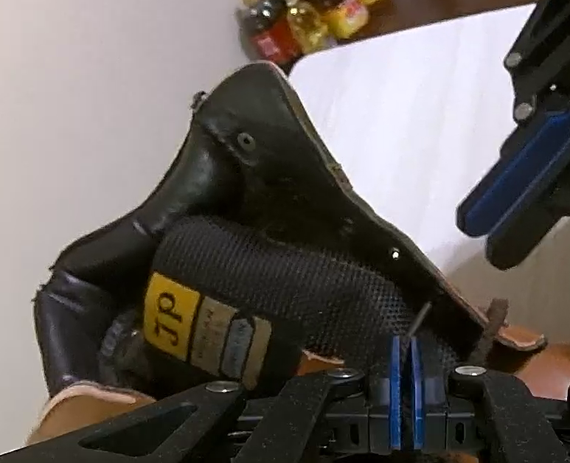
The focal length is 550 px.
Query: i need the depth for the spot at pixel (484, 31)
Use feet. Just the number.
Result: 1.3
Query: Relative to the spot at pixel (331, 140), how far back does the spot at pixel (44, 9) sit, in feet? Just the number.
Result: 2.8
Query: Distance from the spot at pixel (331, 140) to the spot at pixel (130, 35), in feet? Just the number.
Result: 4.2
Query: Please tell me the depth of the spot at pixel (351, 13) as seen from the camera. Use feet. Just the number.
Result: 5.6
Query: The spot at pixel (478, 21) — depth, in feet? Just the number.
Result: 1.4
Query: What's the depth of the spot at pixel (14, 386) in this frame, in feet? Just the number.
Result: 4.5
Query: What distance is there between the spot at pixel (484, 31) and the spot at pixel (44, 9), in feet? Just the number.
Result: 4.2
